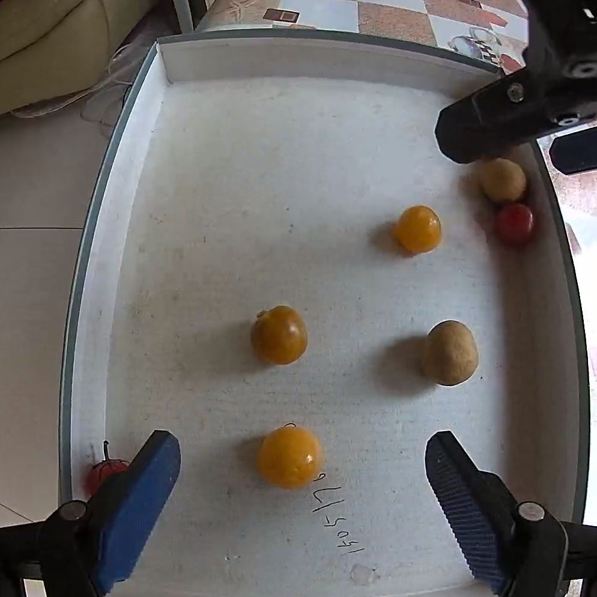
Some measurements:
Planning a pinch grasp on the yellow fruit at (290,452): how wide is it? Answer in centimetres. Close to 2.3cm.
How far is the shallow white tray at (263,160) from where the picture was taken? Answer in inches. Around 6.7in.
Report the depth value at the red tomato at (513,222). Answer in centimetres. That's 15.2cm.
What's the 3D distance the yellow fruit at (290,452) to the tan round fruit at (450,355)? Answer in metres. My estimate is 0.069m.
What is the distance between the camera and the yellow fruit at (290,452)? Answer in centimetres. 12.7cm.
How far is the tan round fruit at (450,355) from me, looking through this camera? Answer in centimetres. Approximately 13.2cm.
